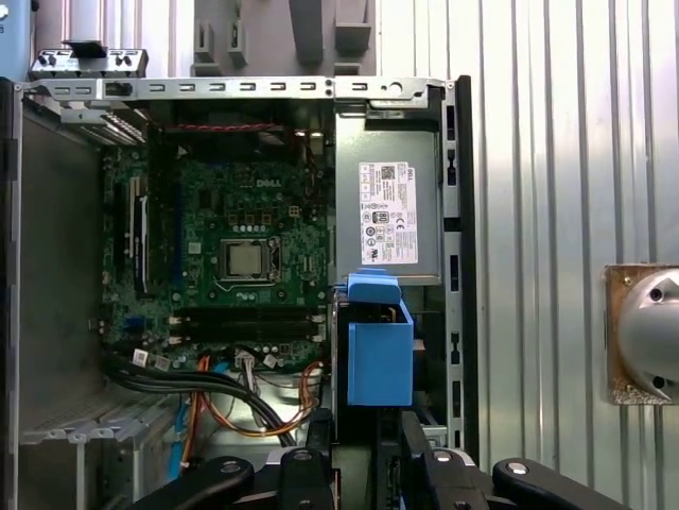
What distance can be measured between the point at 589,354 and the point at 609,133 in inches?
10.18

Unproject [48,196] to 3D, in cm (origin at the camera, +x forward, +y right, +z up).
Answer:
(36.8, -25.8, 5.7)

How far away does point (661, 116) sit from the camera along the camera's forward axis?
48.9 centimetres

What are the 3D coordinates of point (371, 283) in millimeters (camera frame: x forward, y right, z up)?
(134, 10, -7)

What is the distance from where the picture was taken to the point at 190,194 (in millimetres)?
457

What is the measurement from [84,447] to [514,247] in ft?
1.49

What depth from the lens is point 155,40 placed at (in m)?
0.48

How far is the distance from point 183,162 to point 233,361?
22.2 cm

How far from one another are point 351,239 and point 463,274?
8.6cm

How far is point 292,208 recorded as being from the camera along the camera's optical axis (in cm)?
44.9

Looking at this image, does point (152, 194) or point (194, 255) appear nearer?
point (152, 194)

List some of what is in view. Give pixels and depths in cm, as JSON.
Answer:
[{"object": "motherboard", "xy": [233, 243], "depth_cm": 44.9}]

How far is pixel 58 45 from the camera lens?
0.47m

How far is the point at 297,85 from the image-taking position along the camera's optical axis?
30.5 centimetres

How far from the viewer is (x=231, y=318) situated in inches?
17.63

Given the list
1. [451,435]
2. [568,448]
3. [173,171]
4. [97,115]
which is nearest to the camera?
[451,435]

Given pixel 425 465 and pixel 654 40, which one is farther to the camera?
pixel 654 40

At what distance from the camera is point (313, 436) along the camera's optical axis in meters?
0.13
